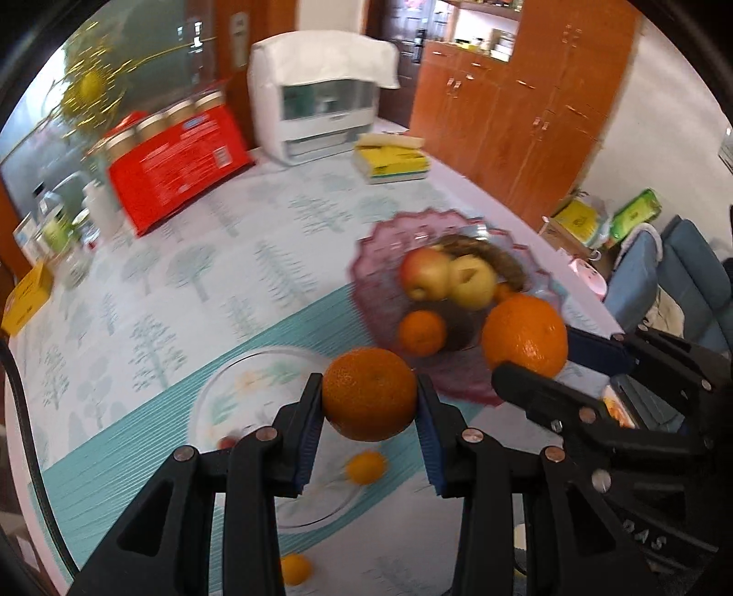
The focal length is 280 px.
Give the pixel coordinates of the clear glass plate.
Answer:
(220, 394)

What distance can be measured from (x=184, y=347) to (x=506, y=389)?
0.339 metres

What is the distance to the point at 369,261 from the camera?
321 millimetres

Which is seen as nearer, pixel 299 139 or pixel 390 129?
pixel 299 139

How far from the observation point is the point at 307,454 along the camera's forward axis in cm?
7.9

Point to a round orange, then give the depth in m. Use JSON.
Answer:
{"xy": [369, 393], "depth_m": 0.095}

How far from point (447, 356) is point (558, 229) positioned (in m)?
1.468

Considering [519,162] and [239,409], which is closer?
[239,409]

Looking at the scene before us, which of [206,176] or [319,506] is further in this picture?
[206,176]

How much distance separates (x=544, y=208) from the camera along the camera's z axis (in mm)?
1449

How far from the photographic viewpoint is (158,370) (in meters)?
0.272

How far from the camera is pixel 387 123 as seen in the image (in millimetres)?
2524

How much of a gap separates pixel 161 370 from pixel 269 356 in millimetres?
143

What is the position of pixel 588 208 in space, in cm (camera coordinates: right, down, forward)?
(141.4, -64.5, 127.9)

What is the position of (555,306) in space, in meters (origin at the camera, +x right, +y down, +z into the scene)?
(0.245, -0.005, 0.304)

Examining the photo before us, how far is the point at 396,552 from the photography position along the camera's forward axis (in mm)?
197

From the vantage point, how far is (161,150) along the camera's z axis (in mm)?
337

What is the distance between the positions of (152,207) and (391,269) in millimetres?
430

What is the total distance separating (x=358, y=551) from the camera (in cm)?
19.6
